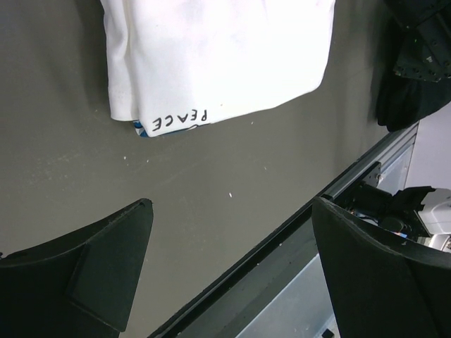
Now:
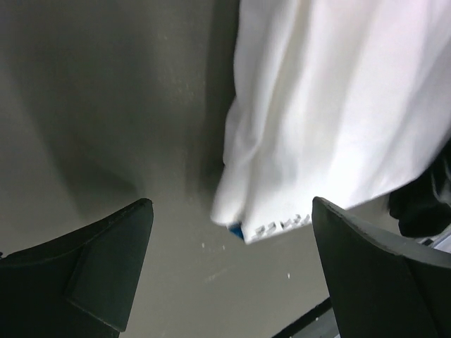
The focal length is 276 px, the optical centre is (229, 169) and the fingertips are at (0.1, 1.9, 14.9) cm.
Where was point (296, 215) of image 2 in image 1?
[193, 110]
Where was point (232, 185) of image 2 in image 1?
[117, 79]
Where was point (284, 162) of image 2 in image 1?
[154, 51]
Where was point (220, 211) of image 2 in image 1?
[116, 108]
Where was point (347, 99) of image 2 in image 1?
out of view
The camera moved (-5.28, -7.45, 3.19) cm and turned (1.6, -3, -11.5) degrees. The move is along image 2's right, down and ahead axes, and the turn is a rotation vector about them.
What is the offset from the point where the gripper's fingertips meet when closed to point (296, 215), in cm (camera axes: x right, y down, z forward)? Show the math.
In image 1: (193, 110)
Lens distortion: small
Corrected for the turn = (193, 110) rotated by (-1.6, 3, 11.5) degrees = (219, 114)
Disparity in y = 114 - 215 = -101 px
Pixels from centre = 114 - 169 = -55 px
Depth = (focal length * move down - pixels from centre * move ahead) / disparity = (276 * (-7.45) - (-55) * 3.19) / (-101) = (-2056.2 - (-175.45)) / (-101) = -1880.75 / (-101) = 18.6 cm
Right of the camera = (x - centre x) * depth / focal length = (296 - 229) * 18.6 / 276 = 4.5 cm
Down from the camera = (y - centre y) * depth / focal length = (215 - 169) * 18.6 / 276 = 3.1 cm
From the fingertips = (right, down, depth) - fingertips = (4.5, 3.1, 18.6) - (0.1, 1.9, 14.9) = (4.4, 1.2, 3.7) cm
Would the fingertips close on that exact spot? no
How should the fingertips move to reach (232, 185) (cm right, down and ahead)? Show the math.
In image 1: (117, 79)
Lens distortion: small
Corrected for the turn = (117, 79) rotated by (-1.6, 3, 11.5) degrees = (153, 70)
Disparity in y = 70 - 185 = -115 px
Pixels from centre = 70 - 169 = -99 px
Depth = (focal length * move down - pixels from centre * move ahead) / disparity = (276 * (-7.45) - (-99) * 3.19) / (-115) = (-2056.2 - (-315.81)) / (-115) = -1740.39 / (-115) = 15.1 cm
Right of the camera = (x - centre x) * depth / focal length = (232 - 229) * 15.1 / 276 = 0.2 cm
Down from the camera = (y - centre y) * depth / focal length = (185 - 169) * 15.1 / 276 = 0.9 cm
From the fingertips = (right, down, depth) - fingertips = (0.2, 0.9, 15.1) - (0.1, 1.9, 14.9) = (0.1, -1.0, 0.2) cm
Would the fingertips close on that exact spot? maybe
